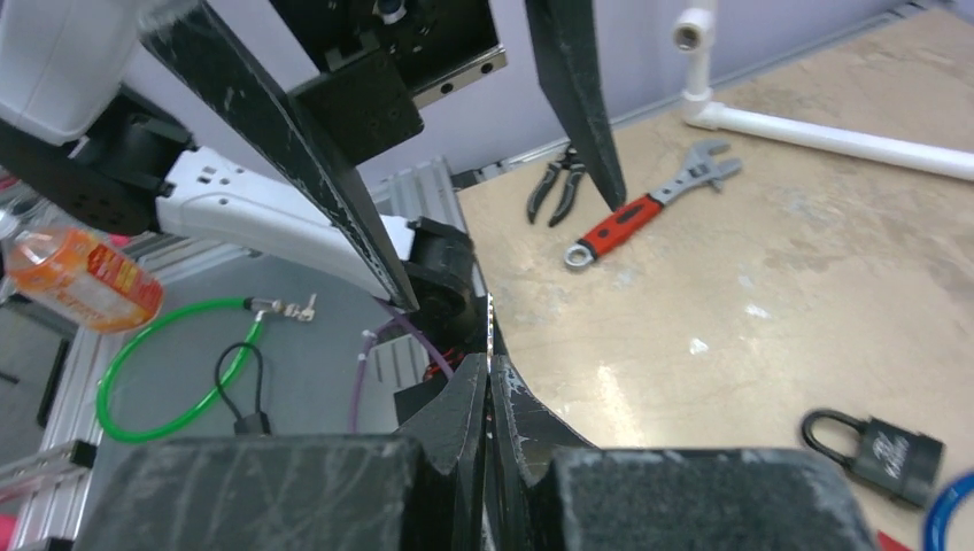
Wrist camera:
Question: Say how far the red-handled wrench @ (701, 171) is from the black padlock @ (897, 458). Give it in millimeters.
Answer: 353 mm

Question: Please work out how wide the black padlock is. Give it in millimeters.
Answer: 49 mm

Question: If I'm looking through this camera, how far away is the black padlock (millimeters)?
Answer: 371 mm

